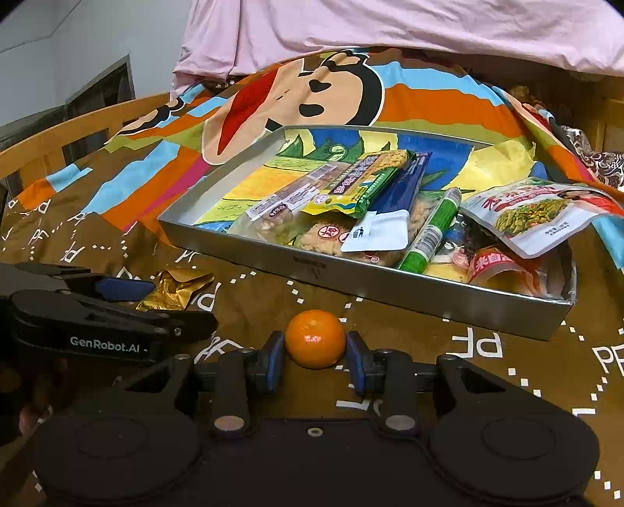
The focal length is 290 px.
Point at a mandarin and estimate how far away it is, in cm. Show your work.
Pixel: (315, 338)
Edges: (314, 309), (316, 369)
Size in pixels = √((316 − 314)² + (369 − 309)²) = 60 px
True size ≈ 2.9 cm
Depth = focal length × true size / size in pixels = 290 × 2.9 / 60 = 14.0 cm
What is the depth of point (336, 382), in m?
0.131
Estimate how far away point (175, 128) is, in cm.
47.2
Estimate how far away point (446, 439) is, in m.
0.047
